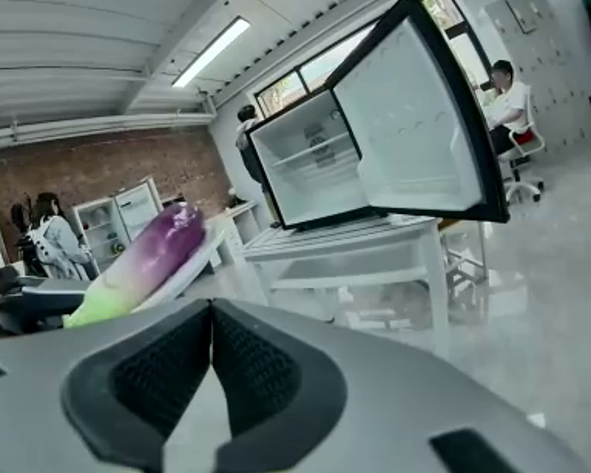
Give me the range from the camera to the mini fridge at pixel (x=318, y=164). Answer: 3.5 ft
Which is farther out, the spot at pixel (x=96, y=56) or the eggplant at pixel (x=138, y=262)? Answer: the spot at pixel (x=96, y=56)
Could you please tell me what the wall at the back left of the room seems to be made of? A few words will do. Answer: Reddish-brown brick
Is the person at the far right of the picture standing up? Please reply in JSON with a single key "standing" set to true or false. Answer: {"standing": false}
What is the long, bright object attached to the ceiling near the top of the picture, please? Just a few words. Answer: A fluorescent ceiling light
